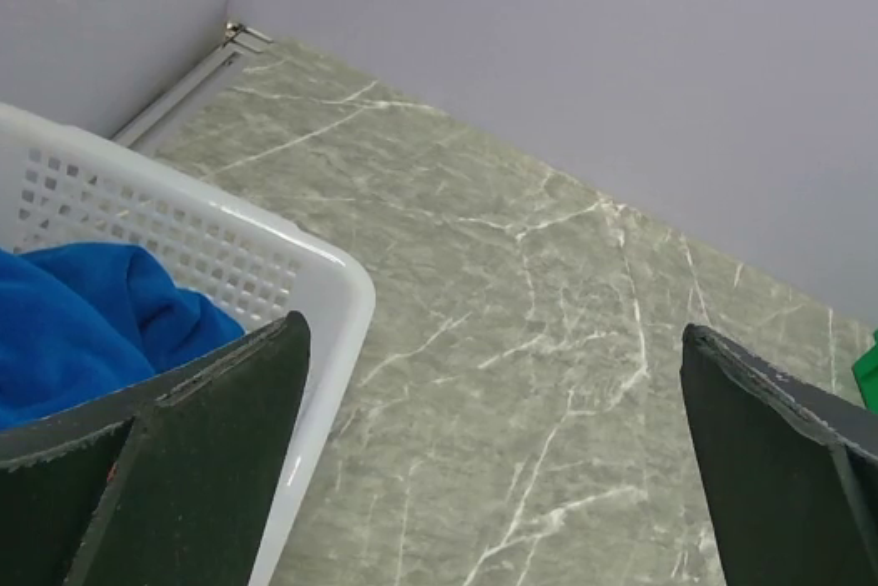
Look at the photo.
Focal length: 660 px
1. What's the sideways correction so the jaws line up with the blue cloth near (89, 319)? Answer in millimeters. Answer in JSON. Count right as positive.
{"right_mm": -220}
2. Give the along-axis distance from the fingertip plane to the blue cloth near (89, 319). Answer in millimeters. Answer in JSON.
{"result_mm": 106}
